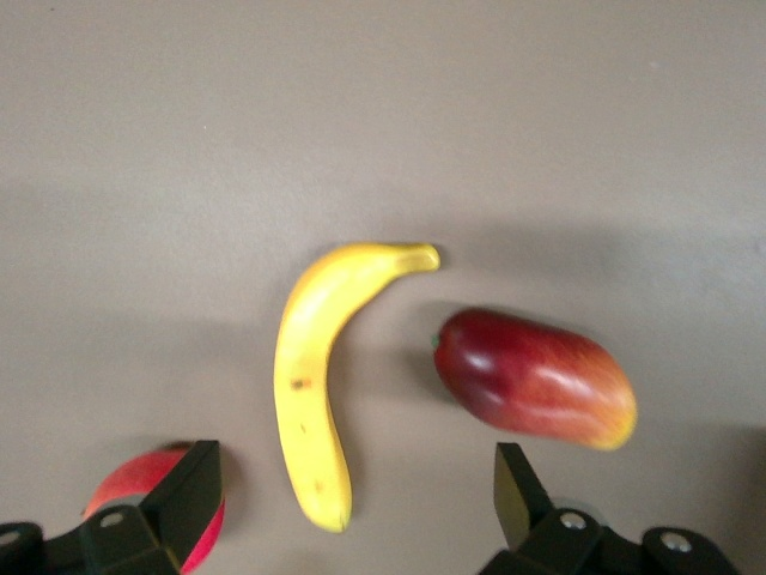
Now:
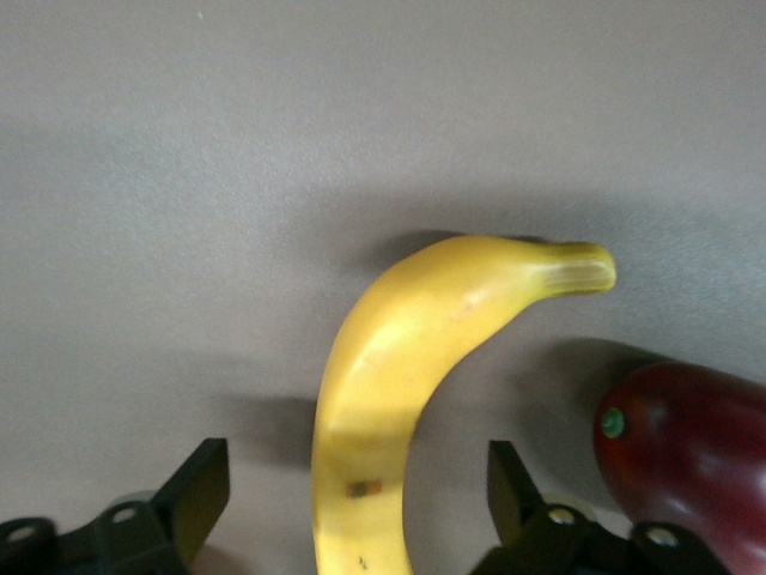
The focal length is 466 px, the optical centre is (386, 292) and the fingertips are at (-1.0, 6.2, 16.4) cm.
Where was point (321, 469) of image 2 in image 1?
[277, 374]
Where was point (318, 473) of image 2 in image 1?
[276, 378]
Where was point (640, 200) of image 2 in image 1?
[460, 216]
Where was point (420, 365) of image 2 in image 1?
[330, 316]
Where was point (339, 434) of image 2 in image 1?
[285, 354]
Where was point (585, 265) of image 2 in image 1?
[419, 255]
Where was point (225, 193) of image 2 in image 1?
[222, 226]
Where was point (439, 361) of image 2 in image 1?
[341, 313]
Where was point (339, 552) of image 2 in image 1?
[289, 422]
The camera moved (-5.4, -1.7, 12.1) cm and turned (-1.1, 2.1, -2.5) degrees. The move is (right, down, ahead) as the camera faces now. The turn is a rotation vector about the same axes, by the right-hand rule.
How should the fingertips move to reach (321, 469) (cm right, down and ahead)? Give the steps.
In image 1: (277, 374)
Lens distortion: small
With the camera's turn undone = (277, 374) rotated by (1.1, -2.1, 2.5) degrees = (256, 360)
Shift in y = 360 − 469 = -109 px
Pixels from centre = 360 − 292 = 68 px
Depth = (focal length × move down − pixels from centre × move ahead) ÷ shift = (466 × (-1.7) − 68 × 12.1) ÷ (-109) = (-792.2 − 822.8) ÷ (-109) = -1615 ÷ (-109) = 14.8 cm
Right of the camera = (x − centre x) × depth ÷ focal length = (321 − 386) × 14.8 ÷ 466 = -2.1 cm
Down from the camera = (y − centre y) × depth ÷ focal length = (469 − 292) × 14.8 ÷ 466 = 5.6 cm
From the fingertips = (right, down, depth) − fingertips = (-2.1, 5.6, 14.8) − (-1.0, 6.2, 16.4) = (-1.1, -0.6, -1.6) cm
Between the fingers? yes
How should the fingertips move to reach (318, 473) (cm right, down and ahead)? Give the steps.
In image 1: (276, 378)
Lens distortion: small
With the camera's turn undone = (276, 378) rotated by (1.1, -2.1, 2.5) degrees = (255, 364)
Shift in y = 364 − 473 = -109 px
Pixels from centre = 364 − 292 = 72 px
Depth = (focal length × move down − pixels from centre × move ahead) ÷ shift = (466 × (-1.7) − 72 × 12.1) ÷ (-109) = (-792.2 − 871.2) ÷ (-109) = -1663.4 ÷ (-109) = 15.3 cm
Right of the camera = (x − centre x) × depth ÷ focal length = (318 − 386) × 15.3 ÷ 466 = -2.2 cm
Down from the camera = (y − centre y) × depth ÷ focal length = (473 − 292) × 15.3 ÷ 466 = 5.9 cm
From the fingertips = (right, down, depth) − fingertips = (-2.2, 5.9, 15.3) − (-1.0, 6.2, 16.4) = (-1.2, -0.3, -1.1) cm
Between the fingers? yes
